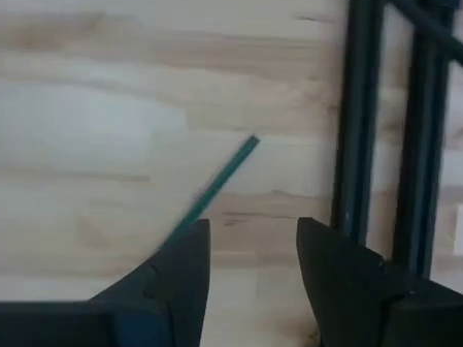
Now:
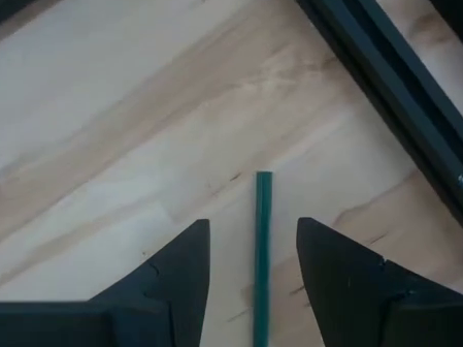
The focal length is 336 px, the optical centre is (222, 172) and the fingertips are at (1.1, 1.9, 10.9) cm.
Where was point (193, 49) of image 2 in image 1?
[271, 40]
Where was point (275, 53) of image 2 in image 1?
[311, 79]
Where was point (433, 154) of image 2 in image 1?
[344, 193]
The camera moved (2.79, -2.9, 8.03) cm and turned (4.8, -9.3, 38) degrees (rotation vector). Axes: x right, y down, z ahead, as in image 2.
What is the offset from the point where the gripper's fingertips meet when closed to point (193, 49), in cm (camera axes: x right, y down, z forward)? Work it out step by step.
Same point in image 1: (271, 40)
Lens distortion: small
Without the rotation = (271, 40) rotated by (-4.8, 9.3, -38) degrees = (239, 49)
Shift in x = 239 - 193 = 46 px
Pixels from centre = 239 - 222 = 17 px
Depth = (focal length × move right - pixels from centre × move ahead) / shift = (336 × 2.79 - 17 × 8.03) / 46 = (937.44 - 136.51) / 46 = 800.93 / 46 = 17.4 cm
Right of the camera = (x - centre x) × depth / focal length = (193 - 222) × 17.4 / 336 = -1.5 cm
Down from the camera = (y - centre y) × depth / focal length = (49 - 172) × 17.4 / 336 = -6.4 cm
From the fingertips = (right, down, depth) - fingertips = (-1.5, -6.4, 17.4) - (1.1, 1.9, 10.9) = (-2.6, -8.3, 6.5) cm
Would closing now pinch that exact spot? no
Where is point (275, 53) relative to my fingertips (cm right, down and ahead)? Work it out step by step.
Same point in image 1: (311, 79)
Lens distortion: small
Without the rotation = (311, 79) rotated by (-4.8, 9.3, -38) degrees = (295, 51)
Shift in x = 295 - 275 = 20 px
Pixels from centre = 295 - 222 = 73 px
Depth = (focal length × move right - pixels from centre × move ahead) / shift = (336 × 2.79 - 73 × 8.03) / 20 = (937.44 - 586.19) / 20 = 351.25 / 20 = 17.6 cm
Right of the camera = (x - centre x) × depth / focal length = (275 - 222) × 17.6 / 336 = 2.8 cm
Down from the camera = (y - centre y) × depth / focal length = (53 - 172) × 17.6 / 336 = -6.2 cm
From the fingertips = (right, down, depth) - fingertips = (2.8, -6.2, 17.6) - (1.1, 1.9, 10.9) = (1.7, -8.1, 6.7) cm
Would closing now pinch that exact spot? no
